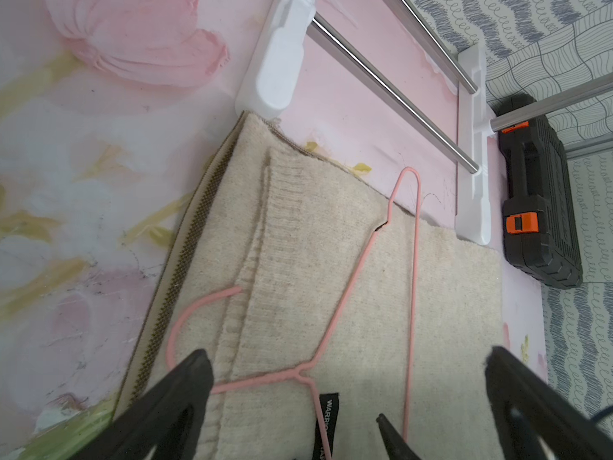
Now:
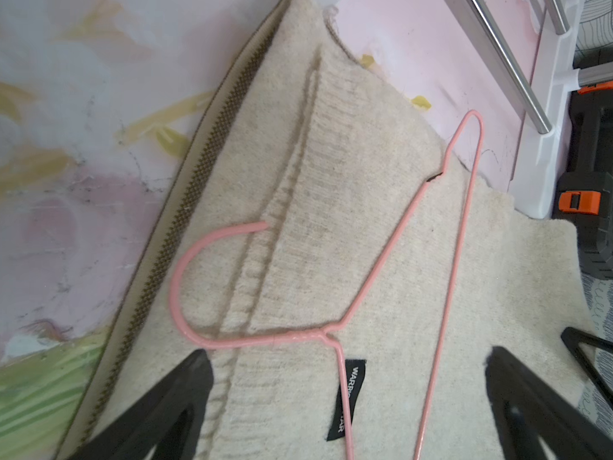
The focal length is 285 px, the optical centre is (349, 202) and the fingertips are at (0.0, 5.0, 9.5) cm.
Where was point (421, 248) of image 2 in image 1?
[376, 287]
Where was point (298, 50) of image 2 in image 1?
[252, 156]
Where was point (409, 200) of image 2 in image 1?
[360, 248]
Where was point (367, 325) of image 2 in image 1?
[336, 361]
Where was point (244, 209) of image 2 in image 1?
[221, 279]
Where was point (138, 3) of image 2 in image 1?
[133, 143]
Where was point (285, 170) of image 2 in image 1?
[251, 243]
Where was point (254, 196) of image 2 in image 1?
[228, 267]
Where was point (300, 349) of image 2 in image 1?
[277, 388]
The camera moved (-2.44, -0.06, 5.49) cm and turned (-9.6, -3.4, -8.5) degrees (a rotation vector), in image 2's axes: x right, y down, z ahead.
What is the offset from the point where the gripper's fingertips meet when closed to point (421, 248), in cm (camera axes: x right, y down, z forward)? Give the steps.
Match in image 1: (376, 287)
Lens distortion: small
Corrected for the turn = (376, 287) rotated by (9.6, 3.4, 8.5) degrees = (383, 242)
Shift in x = 383 - 421 = -38 px
Pixels from centre = 383 - 349 = 34 px
Depth = (focal length * move right - pixels from centre * move ahead) / shift = (285 * (-2.44) - 34 * 5.49) / (-38) = (-695.4 - 186.66) / (-38) = -882.06 / (-38) = 23.2 cm
Right of the camera: about 5.8 cm
Down from the camera: about 3.5 cm
Offset = (right, down, depth) - fingertips = (5.8, 3.5, 23.2) - (0.0, 5.0, 9.5) = (5.8, -1.5, 13.7) cm
Between the fingers? no
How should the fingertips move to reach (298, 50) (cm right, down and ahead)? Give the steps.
Match in image 1: (252, 156)
Lens distortion: small, but non-square pixels can throw off triangulation
Depth by eye: about 15.8 cm
Right of the camera: about -2.8 cm
Down from the camera: about -7.9 cm
Offset = (right, down, depth) - fingertips = (-2.8, -7.9, 15.8) - (0.0, 5.0, 9.5) = (-2.8, -12.9, 6.3) cm
Between the fingers? no
